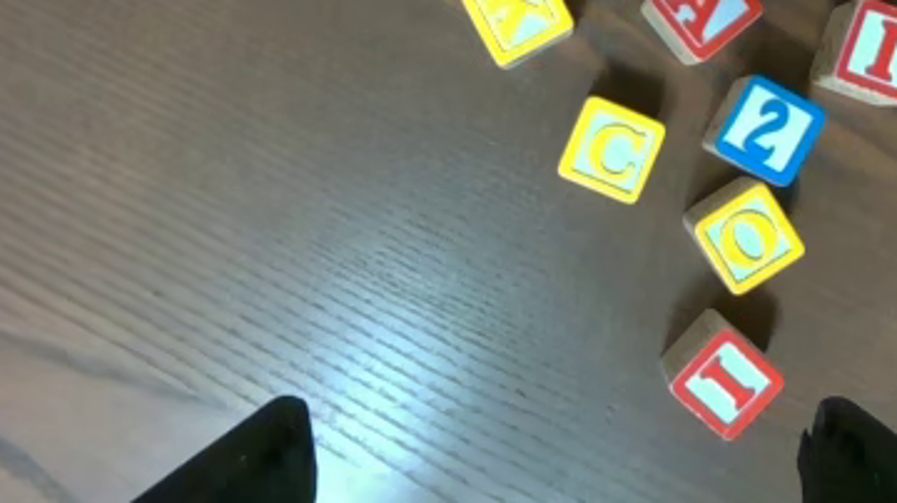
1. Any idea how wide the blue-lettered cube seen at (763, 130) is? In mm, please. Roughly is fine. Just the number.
33
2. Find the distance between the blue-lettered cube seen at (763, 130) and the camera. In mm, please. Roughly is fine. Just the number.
277
